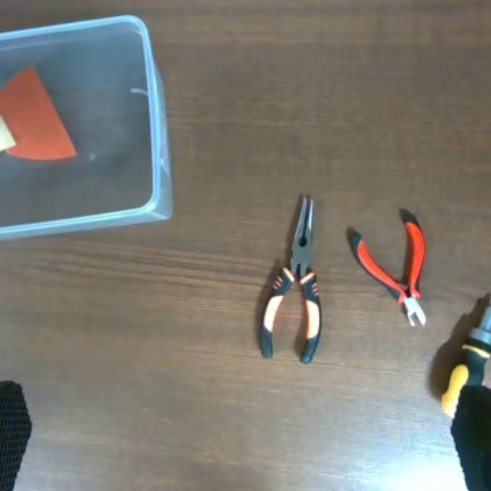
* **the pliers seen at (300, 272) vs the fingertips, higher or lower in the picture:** higher
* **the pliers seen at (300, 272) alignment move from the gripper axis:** right by 2 inches; down by 6 inches
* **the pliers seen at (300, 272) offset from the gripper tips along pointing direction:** 13 inches
